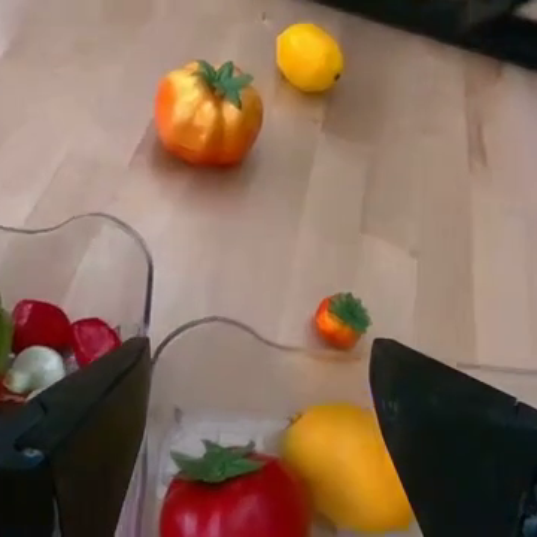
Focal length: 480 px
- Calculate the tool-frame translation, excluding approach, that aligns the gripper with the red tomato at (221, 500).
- 1.1 centimetres left; 10.3 centimetres down
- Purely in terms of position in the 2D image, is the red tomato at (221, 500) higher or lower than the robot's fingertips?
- lower
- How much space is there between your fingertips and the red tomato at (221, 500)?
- 12.0 centimetres
